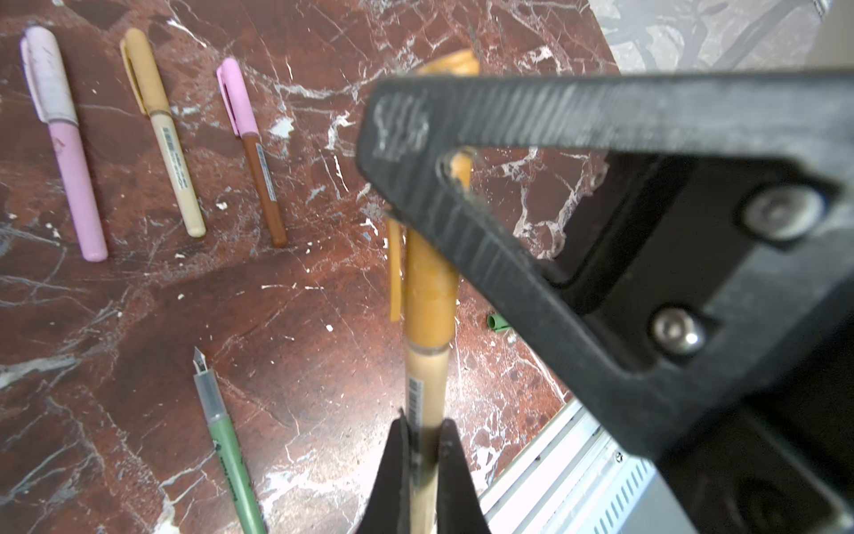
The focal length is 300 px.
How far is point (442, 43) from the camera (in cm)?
34.5
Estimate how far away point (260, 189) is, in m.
0.223
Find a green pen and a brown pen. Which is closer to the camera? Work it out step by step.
Green pen: pixel (220, 427), depth ≈ 18.7 cm
Brown pen: pixel (232, 87), depth ≈ 22.7 cm
Comparison: 18.7 < 22.7
Closer: green pen
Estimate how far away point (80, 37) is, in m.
0.202
